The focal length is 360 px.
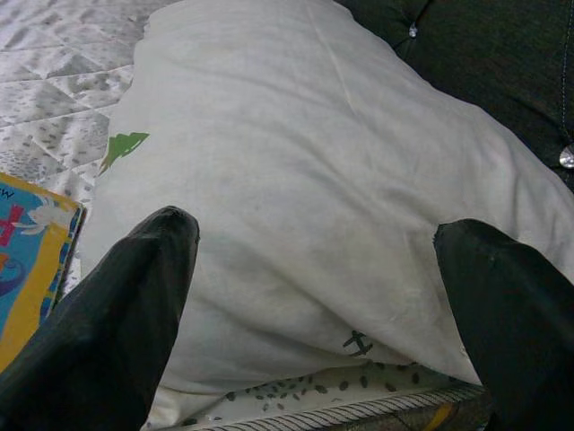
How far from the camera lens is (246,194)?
20.6 cm

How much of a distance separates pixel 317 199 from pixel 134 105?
187mm

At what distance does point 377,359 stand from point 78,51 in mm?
656

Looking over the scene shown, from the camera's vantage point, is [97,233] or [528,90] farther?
[528,90]

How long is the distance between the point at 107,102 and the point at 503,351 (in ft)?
1.807

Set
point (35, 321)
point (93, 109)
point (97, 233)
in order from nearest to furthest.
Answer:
point (97, 233)
point (35, 321)
point (93, 109)

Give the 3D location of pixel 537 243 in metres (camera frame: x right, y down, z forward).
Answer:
(0.147, 0.019, 0.216)

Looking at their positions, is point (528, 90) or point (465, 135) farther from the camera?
point (528, 90)

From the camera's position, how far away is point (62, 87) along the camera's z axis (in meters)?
0.505

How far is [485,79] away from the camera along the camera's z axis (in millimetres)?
344

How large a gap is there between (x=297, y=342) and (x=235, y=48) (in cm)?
23.3

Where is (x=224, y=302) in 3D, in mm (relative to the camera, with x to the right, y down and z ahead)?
(-35, 50, 202)

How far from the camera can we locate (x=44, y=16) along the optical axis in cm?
68.0

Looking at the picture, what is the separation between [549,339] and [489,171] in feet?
0.635

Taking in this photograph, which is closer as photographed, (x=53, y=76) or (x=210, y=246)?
(x=210, y=246)

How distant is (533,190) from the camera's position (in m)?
0.230

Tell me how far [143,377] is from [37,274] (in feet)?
0.898

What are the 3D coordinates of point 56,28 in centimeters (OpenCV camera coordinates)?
(-41.5, -32.8, 65.2)

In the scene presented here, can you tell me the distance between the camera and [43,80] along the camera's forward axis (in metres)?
0.507

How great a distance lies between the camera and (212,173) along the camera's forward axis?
213mm

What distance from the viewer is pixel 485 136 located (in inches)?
9.99

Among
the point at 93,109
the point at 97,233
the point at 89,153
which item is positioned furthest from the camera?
the point at 93,109

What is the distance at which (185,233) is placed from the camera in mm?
91
